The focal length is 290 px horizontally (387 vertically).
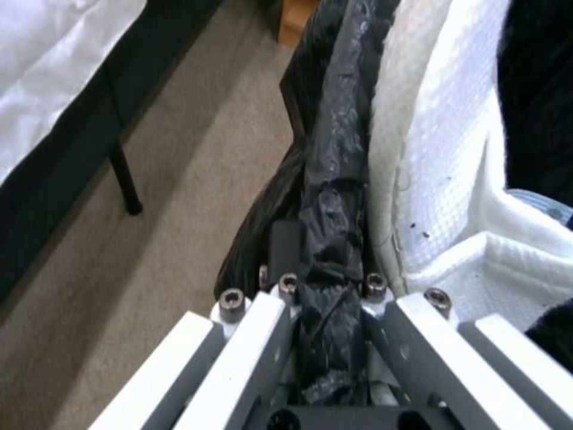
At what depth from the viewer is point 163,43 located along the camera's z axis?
1.695 ft

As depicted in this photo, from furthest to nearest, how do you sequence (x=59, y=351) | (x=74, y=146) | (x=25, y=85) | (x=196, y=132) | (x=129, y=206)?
(x=196, y=132), (x=129, y=206), (x=59, y=351), (x=74, y=146), (x=25, y=85)

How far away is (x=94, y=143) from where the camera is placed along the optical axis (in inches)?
15.91

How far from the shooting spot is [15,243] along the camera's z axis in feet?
1.048

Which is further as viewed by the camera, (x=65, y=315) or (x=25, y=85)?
(x=65, y=315)

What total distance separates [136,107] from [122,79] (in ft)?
0.196

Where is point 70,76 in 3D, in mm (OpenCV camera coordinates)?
(-202, -97, 273)

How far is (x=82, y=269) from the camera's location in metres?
0.540

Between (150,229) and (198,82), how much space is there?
355mm

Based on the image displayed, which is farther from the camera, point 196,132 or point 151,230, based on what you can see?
point 196,132

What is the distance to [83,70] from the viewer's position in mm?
285

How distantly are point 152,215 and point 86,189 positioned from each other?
14.1 cm

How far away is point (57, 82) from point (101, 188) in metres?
0.397

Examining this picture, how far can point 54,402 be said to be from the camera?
457 mm

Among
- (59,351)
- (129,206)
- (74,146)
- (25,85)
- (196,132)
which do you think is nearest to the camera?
(25,85)

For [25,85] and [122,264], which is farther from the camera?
[122,264]

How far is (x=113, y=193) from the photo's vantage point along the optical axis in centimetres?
61.3

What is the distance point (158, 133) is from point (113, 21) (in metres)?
0.413

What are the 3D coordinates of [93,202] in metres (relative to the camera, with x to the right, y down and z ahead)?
(-0.394, -0.016, 0.596)

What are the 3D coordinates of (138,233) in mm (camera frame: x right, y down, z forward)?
(-299, 30, 591)

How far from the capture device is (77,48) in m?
0.272

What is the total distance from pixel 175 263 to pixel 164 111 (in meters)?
0.315

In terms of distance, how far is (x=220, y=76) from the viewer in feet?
2.702
